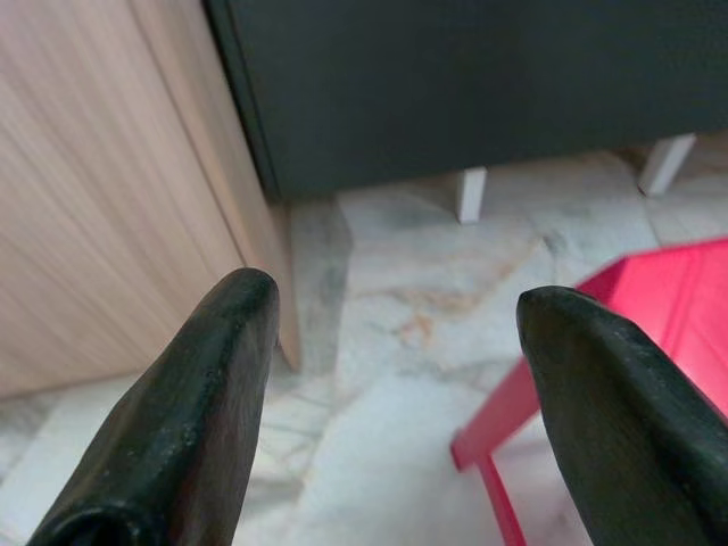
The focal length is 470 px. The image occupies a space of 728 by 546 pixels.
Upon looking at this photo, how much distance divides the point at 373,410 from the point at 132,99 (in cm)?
52.4

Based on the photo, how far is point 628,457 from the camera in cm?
6.4

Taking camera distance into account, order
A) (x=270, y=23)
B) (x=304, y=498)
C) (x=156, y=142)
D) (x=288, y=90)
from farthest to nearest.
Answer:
(x=304, y=498) > (x=288, y=90) > (x=270, y=23) > (x=156, y=142)

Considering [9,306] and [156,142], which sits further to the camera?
[9,306]

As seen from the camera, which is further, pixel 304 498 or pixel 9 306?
pixel 304 498

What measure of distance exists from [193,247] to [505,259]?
585 mm

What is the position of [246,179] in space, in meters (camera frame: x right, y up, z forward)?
(-0.145, 0.111, 0.556)

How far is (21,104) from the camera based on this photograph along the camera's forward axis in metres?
0.349

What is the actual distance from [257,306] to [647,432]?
0.211ft

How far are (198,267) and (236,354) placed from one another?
482 millimetres

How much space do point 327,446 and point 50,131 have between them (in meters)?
0.516

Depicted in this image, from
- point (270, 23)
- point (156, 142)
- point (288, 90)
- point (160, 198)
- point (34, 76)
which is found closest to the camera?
point (34, 76)

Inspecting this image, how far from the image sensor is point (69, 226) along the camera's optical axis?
1.463 feet

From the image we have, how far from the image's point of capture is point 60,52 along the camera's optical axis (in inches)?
12.81

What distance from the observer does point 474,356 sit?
29.45 inches

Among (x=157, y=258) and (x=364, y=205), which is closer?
(x=157, y=258)

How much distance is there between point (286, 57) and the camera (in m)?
0.521

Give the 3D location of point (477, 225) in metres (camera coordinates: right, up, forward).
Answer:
(0.223, 0.091, 0.928)

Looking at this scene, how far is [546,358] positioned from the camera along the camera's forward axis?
0.090m

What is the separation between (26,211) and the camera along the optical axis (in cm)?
42.3

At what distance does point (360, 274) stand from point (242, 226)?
395 mm

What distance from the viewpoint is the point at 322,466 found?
653 mm

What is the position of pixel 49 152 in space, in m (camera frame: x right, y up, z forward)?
(-0.265, 0.099, 0.383)
